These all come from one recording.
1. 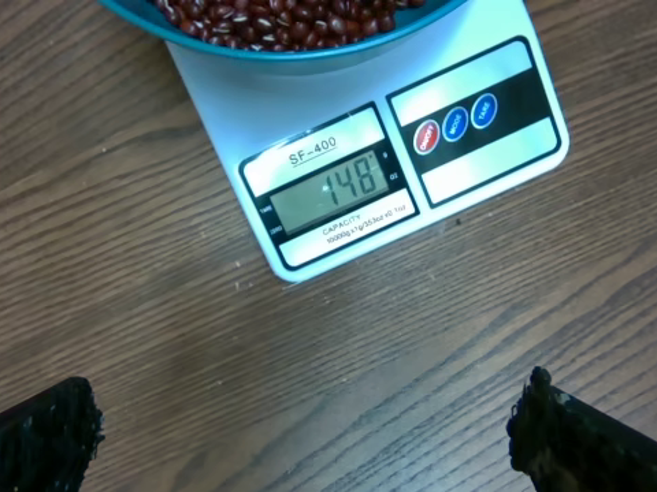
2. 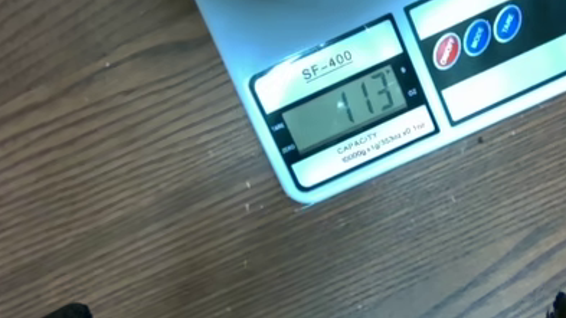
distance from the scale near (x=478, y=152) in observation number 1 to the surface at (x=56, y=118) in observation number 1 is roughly 20.6 cm
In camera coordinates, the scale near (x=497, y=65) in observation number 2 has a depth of 19.8 cm.
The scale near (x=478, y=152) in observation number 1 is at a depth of 20.8 cm.
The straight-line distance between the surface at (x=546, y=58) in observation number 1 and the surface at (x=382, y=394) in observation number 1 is 18.8 cm.
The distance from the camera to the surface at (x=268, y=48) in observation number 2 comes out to 20.3 cm.
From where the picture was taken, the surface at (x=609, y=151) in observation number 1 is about 22.6 cm away.
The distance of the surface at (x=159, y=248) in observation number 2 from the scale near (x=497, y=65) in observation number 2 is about 17.9 cm.
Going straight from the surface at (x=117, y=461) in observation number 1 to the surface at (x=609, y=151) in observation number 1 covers 29.8 cm.
